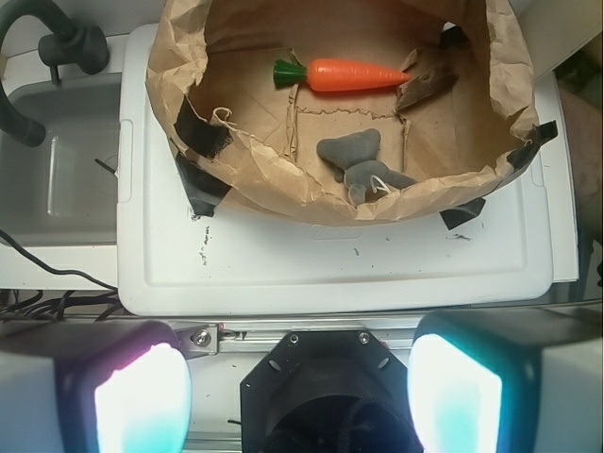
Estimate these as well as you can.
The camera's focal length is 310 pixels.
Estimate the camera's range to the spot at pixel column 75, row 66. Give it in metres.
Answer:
That's 0.321 metres.
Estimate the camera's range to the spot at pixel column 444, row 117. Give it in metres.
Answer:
That's 0.290 metres.
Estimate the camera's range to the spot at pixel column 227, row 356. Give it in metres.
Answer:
That's 0.294 metres.
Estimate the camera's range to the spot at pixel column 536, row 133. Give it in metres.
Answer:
That's 0.180 metres.
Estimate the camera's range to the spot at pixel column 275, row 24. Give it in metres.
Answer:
That's 0.288 metres.
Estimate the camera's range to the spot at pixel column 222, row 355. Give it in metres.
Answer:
That's 0.294 metres.
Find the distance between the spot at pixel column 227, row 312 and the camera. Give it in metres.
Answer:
0.281 metres, roughly.
